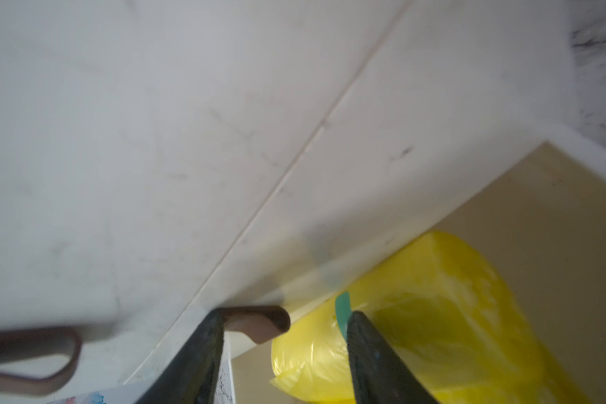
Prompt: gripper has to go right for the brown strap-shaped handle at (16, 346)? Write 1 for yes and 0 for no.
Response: 0

